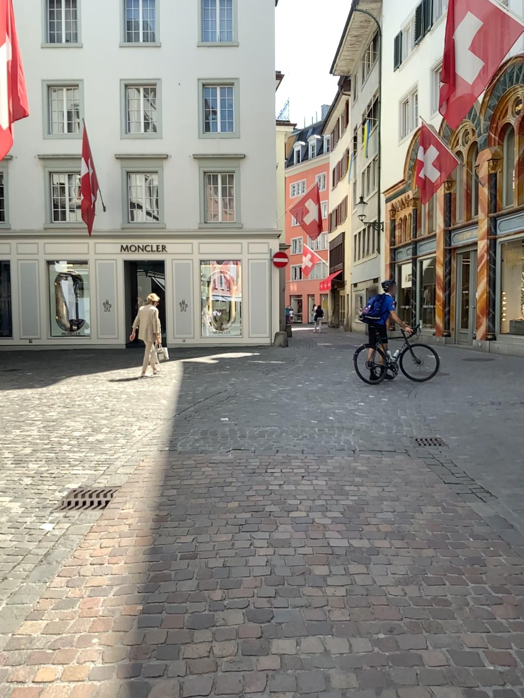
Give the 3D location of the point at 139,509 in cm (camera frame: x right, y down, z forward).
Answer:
(-85, 112, 400)

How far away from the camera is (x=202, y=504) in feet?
13.4

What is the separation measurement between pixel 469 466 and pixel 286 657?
10.1 feet

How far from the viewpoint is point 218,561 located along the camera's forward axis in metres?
3.17

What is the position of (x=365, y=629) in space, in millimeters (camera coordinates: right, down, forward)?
(441, 1216, 2508)

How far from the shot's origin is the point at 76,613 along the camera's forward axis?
2678mm

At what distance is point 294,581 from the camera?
9.65 ft

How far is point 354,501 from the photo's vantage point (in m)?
4.09

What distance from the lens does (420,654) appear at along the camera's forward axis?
2.34 meters

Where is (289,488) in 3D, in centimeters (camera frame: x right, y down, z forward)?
(20, 107, 441)

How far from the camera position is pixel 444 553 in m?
3.28

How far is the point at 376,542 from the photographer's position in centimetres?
341

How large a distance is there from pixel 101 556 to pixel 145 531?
39 centimetres

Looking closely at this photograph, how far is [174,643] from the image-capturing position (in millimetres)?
2434
